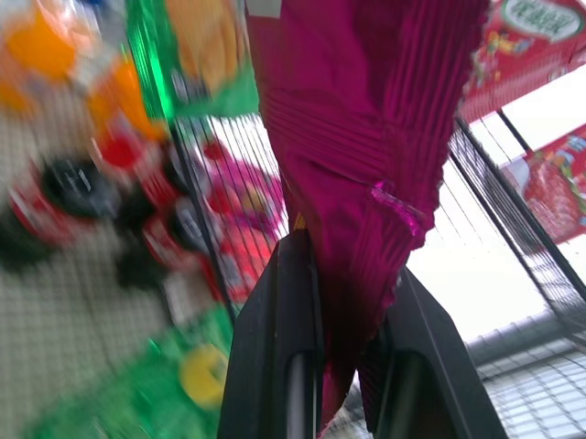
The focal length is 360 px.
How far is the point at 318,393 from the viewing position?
0.200ft

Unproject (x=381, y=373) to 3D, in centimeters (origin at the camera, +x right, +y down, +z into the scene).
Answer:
(1.6, 2.7, 6.3)

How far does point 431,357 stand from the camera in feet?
0.197

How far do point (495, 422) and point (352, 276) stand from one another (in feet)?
0.102

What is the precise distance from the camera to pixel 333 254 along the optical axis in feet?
0.219

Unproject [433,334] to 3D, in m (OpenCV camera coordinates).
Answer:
(0.025, 0.020, 0.063)

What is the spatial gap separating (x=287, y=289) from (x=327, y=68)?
0.040 metres

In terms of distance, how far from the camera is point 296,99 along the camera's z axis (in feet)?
0.227

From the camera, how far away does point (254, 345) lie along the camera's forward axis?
60 mm

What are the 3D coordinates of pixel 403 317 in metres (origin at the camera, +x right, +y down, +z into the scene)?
(0.020, 0.017, 0.063)

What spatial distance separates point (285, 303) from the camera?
0.205 ft

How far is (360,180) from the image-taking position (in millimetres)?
63

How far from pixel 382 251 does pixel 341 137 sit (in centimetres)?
2.1

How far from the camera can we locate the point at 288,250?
0.073m

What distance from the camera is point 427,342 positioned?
2.42 inches

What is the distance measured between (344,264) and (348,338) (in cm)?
1.5
